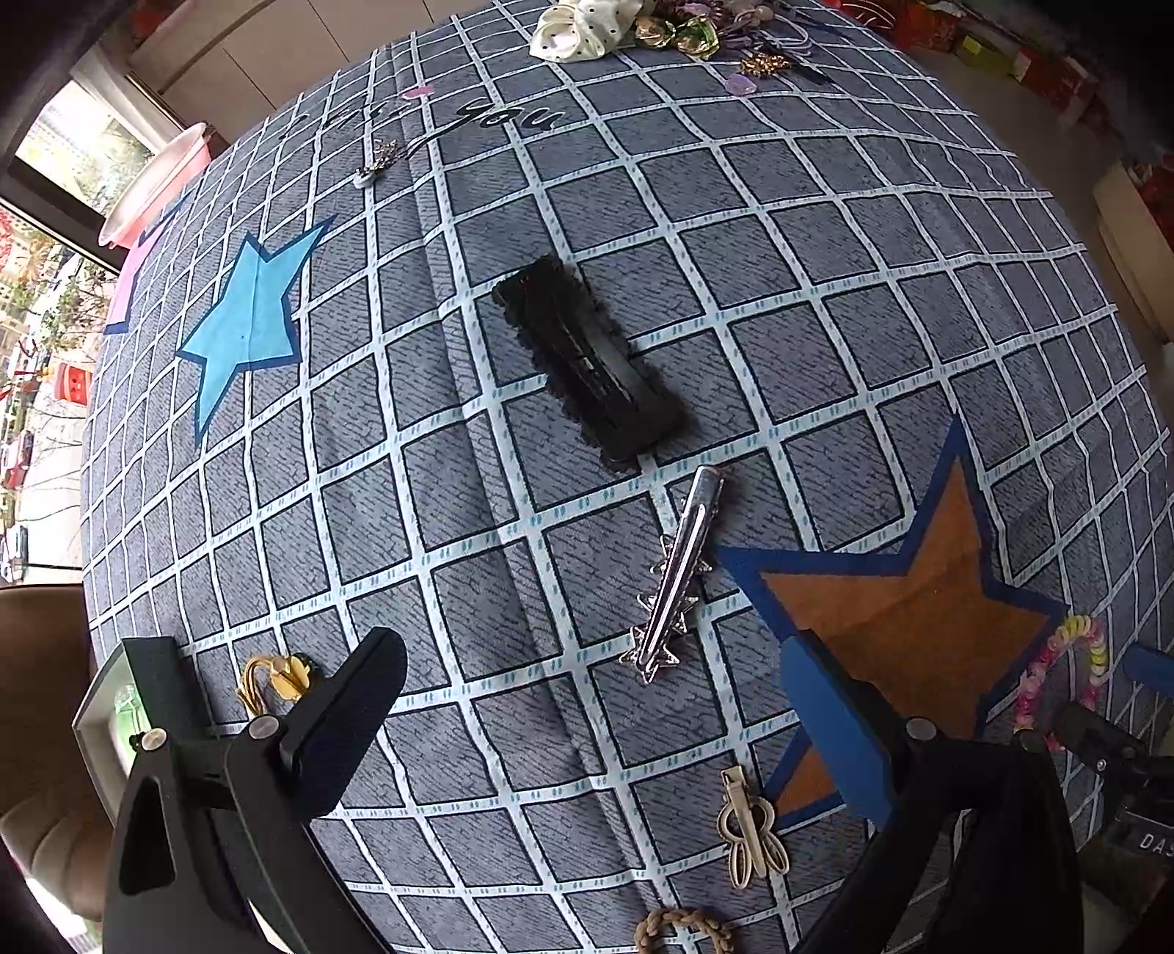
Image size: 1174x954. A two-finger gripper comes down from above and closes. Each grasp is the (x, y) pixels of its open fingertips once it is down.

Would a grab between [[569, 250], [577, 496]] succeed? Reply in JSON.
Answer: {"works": false, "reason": "slips"}

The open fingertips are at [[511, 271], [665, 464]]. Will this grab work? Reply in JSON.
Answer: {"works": true}

